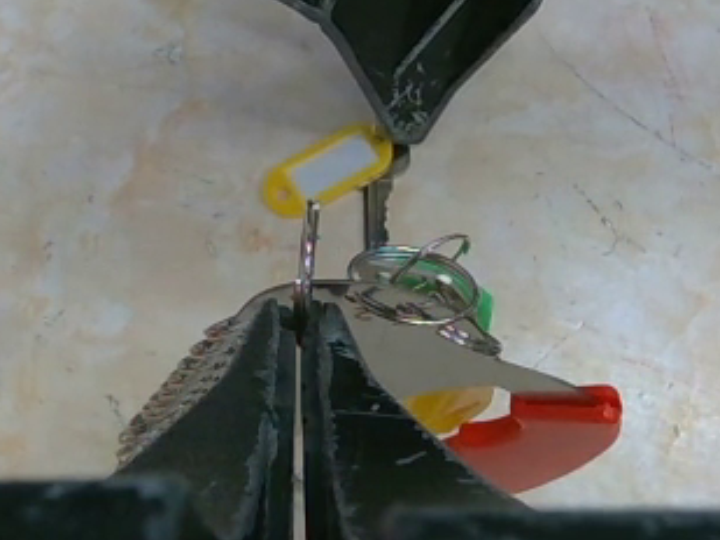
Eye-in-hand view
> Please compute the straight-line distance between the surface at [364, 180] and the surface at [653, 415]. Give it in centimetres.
Around 12 centimetres
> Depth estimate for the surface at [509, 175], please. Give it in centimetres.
Around 32 centimetres
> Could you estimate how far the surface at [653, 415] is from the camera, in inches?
Around 11 inches
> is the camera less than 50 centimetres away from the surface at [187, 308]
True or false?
True
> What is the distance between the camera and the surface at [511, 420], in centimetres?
Around 19 centimetres
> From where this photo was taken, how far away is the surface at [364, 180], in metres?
Around 0.32 metres
